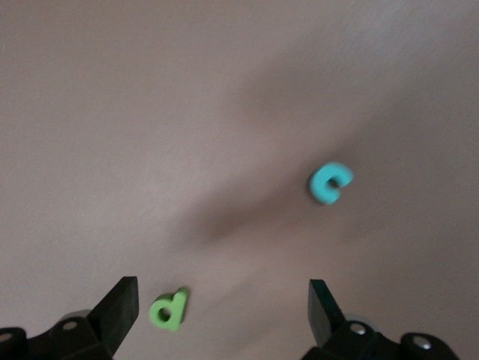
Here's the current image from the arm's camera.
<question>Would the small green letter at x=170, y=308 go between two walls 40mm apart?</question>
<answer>Yes.</answer>
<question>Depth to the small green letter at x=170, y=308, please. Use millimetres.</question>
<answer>214</answer>
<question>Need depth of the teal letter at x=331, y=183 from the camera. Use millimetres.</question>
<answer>199</answer>
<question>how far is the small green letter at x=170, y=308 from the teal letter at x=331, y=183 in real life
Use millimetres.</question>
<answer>148</answer>
